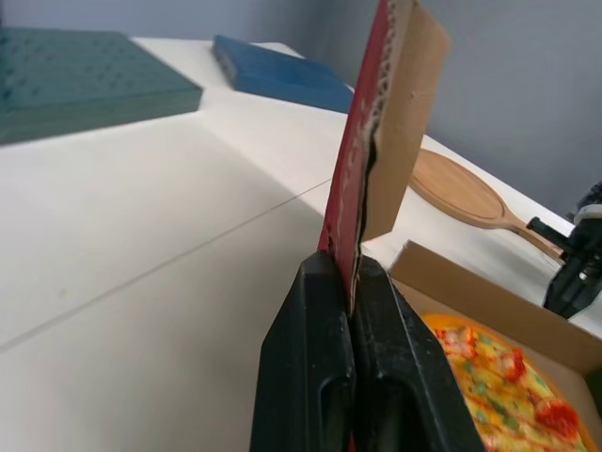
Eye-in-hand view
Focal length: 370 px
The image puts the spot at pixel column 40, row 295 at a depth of 210 mm.
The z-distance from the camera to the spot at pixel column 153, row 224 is 284 mm.
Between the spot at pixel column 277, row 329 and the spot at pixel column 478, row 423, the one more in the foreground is the spot at pixel column 277, row 329.
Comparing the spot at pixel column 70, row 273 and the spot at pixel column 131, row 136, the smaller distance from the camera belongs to the spot at pixel column 70, row 273.
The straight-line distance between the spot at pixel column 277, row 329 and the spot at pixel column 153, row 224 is 244 mm.
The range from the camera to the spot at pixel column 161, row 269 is 254 mm.
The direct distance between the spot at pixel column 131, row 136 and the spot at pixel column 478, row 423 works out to 373 mm.
